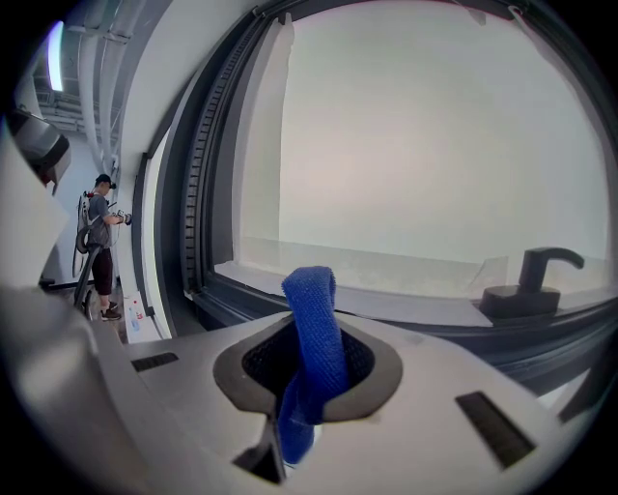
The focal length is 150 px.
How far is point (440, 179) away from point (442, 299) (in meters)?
0.121

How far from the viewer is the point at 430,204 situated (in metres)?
0.118

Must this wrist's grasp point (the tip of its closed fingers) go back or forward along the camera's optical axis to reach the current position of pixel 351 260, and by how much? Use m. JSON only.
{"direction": "forward", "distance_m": 0.049}

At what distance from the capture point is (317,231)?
0.172 m

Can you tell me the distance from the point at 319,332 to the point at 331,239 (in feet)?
0.370

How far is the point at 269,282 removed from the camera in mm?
167

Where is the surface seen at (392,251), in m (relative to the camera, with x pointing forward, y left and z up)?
(0.137, -0.083, -0.008)

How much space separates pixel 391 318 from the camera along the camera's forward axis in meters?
0.097

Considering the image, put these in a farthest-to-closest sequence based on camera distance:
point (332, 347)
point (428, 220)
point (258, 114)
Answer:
point (258, 114) > point (428, 220) > point (332, 347)

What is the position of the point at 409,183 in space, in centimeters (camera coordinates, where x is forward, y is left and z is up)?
(12.5, -10.0, 6.1)

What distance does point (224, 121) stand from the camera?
0.173m

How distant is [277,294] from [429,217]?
0.170m

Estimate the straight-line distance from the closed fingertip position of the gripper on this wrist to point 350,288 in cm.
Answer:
7.0

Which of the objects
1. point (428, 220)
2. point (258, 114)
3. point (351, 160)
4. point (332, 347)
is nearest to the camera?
point (332, 347)

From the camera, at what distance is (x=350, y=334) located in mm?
64

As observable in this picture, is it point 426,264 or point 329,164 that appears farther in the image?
point 329,164

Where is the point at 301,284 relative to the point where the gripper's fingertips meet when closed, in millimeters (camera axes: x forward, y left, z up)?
(-26, -2, 30)

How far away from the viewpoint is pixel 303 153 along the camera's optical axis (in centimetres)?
17.3

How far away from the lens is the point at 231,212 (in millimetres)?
214

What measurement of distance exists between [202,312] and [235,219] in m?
0.155

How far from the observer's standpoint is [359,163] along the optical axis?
0.476ft

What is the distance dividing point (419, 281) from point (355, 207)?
0.103m

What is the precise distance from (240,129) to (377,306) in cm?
32.8

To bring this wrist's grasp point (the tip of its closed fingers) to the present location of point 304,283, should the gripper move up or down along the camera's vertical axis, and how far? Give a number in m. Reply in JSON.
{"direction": "up", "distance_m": 0.030}

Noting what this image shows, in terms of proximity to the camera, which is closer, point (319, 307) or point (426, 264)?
point (319, 307)

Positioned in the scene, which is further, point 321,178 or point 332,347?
point 321,178

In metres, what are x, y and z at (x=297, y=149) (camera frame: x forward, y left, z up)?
(0.176, 0.018, 0.127)
